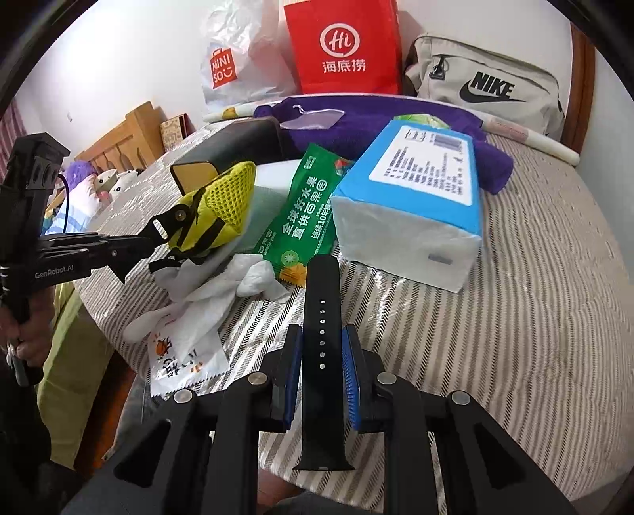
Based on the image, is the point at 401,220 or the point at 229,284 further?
the point at 229,284

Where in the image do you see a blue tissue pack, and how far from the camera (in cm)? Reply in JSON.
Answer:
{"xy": [419, 197], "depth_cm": 12.4}

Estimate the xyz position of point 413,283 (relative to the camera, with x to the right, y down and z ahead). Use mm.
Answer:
(63, 9, 160)

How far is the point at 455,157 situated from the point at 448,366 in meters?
0.147

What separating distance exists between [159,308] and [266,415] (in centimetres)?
16.7

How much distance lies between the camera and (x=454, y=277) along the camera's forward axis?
137 mm

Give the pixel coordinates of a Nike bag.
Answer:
(487, 87)

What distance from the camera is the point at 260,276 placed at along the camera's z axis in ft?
0.503

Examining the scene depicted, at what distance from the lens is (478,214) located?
0.375 feet

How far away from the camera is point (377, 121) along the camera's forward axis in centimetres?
34.4

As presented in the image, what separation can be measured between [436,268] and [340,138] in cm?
19.2

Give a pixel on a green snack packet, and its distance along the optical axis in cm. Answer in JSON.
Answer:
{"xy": [305, 214], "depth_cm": 18.4}

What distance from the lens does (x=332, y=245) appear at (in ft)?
0.606

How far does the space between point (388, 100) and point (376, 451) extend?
480mm

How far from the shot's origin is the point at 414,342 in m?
0.137

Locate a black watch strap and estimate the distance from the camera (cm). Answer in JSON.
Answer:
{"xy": [322, 317], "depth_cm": 12.6}

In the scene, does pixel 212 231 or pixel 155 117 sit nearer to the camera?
pixel 212 231

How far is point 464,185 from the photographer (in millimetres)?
128

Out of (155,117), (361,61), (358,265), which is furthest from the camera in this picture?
(155,117)

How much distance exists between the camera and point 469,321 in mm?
137

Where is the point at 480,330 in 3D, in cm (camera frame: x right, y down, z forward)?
(10.3, 4.0, 13.2)

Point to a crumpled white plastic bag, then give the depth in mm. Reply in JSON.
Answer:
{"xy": [206, 300], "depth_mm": 156}
